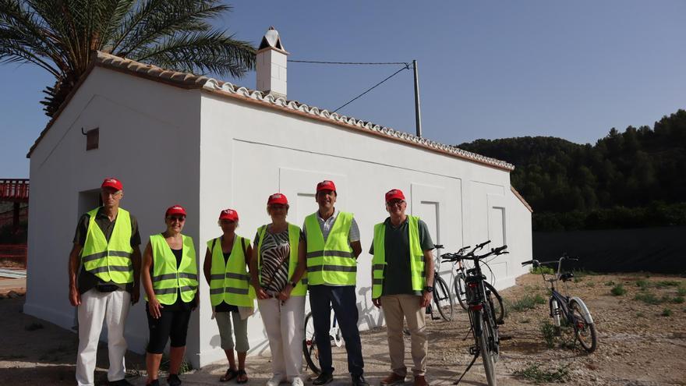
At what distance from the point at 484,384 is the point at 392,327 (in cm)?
112

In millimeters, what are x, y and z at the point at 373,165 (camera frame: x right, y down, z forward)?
(542, -480, 8500)

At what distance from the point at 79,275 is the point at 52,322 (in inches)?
201

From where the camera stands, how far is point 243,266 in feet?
16.2

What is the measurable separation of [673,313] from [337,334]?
5.80 metres

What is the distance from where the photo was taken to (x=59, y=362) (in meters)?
6.16

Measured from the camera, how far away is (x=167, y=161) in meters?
6.28

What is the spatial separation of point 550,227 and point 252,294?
73.1ft

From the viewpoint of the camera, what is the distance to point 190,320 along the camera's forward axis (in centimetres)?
577

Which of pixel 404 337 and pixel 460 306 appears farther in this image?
pixel 460 306

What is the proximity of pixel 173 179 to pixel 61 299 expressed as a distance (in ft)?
13.9

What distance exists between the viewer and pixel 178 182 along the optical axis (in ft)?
19.9

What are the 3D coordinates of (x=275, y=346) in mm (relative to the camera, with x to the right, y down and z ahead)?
(-664, 1512, 4754)

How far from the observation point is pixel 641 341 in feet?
20.9

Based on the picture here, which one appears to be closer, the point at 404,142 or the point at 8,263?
the point at 404,142

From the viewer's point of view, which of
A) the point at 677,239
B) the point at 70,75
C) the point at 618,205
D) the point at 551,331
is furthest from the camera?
the point at 618,205

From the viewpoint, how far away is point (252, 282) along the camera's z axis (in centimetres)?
473

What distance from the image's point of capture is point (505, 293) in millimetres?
11797

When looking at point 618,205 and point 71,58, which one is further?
point 618,205

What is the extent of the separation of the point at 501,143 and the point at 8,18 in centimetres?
4409

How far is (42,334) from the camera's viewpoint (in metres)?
7.87

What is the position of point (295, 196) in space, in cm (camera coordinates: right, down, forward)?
(-68, 5, 701)

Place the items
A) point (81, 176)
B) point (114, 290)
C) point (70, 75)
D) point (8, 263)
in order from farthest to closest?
point (8, 263) → point (70, 75) → point (81, 176) → point (114, 290)
